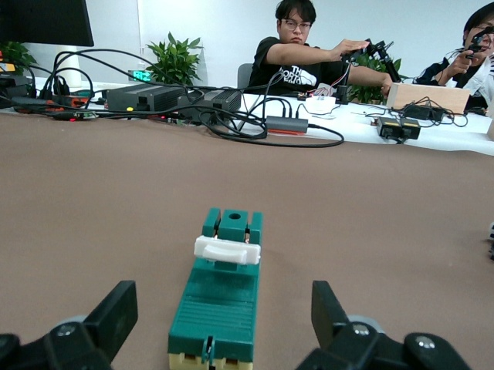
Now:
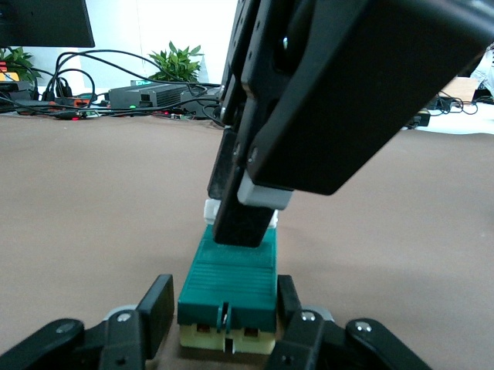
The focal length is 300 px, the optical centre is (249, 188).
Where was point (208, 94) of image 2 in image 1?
[205, 99]
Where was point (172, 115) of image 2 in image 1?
[169, 119]
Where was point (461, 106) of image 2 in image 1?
[452, 118]
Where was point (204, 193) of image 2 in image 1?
[197, 210]
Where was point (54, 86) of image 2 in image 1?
[52, 84]
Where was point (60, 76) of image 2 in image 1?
[58, 75]
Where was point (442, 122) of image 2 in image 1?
[432, 135]
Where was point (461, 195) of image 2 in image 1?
[438, 220]
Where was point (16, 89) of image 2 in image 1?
[13, 85]
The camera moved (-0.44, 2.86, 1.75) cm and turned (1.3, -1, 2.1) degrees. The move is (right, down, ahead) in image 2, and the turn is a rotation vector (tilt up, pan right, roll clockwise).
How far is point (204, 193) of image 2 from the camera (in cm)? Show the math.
Same point in image 1: (197, 210)
Lens distortion: small
Corrected for the turn = (197, 210) rotated by (-1.3, 1, -2.1) degrees = (203, 219)
Shift in y = 219 - 193 = 26 px
Pixels from centre = 219 - 188 = 31 px
Depth = (focal length * move down - pixels from centre * move ahead) / shift = (300 * 2.86 - 31 * 1.75) / 26 = (858 - 54.25) / 26 = 803.75 / 26 = 30.9 cm
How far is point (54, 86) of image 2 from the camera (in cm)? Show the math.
Same point in image 1: (52, 84)
Lens distortion: small
Corrected for the turn = (52, 84) rotated by (-1.3, 1, -2.1) degrees = (57, 100)
Shift in y = 100 - 86 = 14 px
Pixels from centre = 100 - 188 = -88 px
Depth = (focal length * move down - pixels from centre * move ahead) / shift = (300 * 2.86 - (-88) * 1.75) / 14 = (858 - (-154)) / 14 = 1012 / 14 = 72.3 cm
